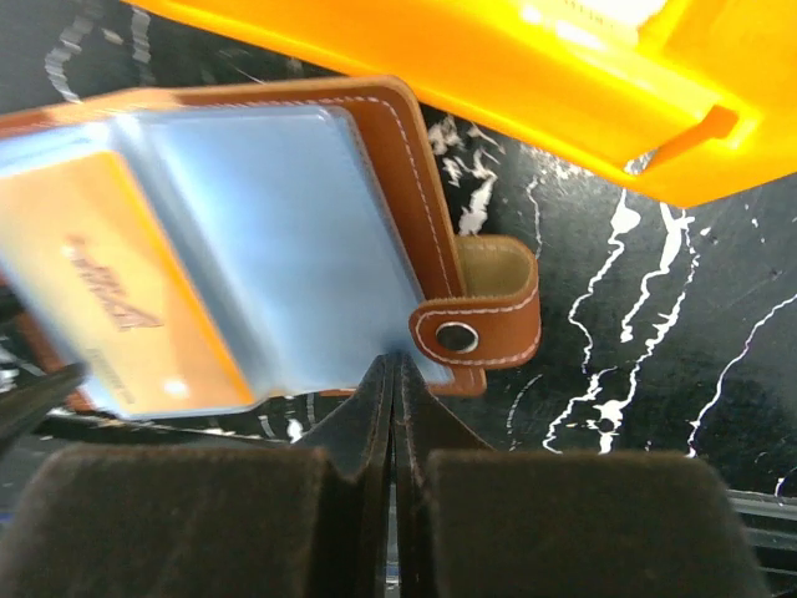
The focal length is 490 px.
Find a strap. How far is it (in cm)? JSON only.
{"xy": [499, 310], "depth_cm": 11.9}
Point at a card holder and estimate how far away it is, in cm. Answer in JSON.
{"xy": [475, 323], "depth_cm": 12.3}
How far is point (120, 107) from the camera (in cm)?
11.4
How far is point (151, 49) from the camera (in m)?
0.120
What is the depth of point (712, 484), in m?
0.032
